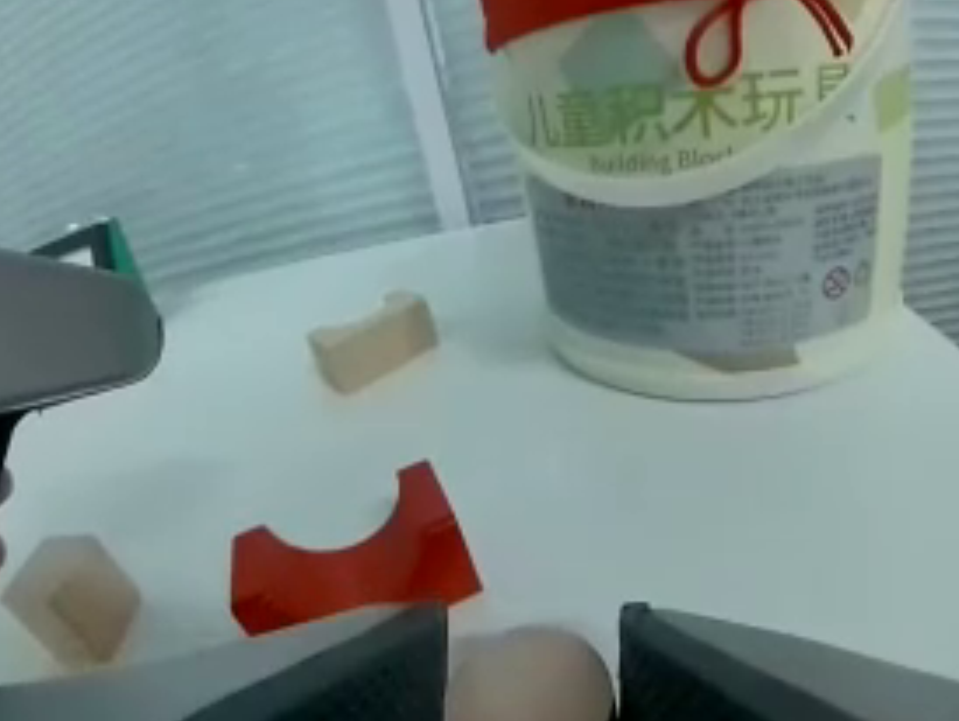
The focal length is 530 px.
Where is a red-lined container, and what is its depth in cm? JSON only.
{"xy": [691, 145], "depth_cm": 14.7}
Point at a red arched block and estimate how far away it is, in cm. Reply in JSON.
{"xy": [351, 565], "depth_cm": 14.1}
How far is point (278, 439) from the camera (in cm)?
23.1
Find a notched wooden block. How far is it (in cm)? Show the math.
Location: (372, 348)
Edge pixels: (315, 370), (432, 315)
Size in pixels = √((432 - 315)² + (370 - 315)²) = 129 px
Real size ≈ 6.6 cm
Depth = focal length · real size / size in pixels = 530 · 6.6 / 129 = 27.1 cm
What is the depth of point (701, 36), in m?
0.130
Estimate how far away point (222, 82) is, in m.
0.484
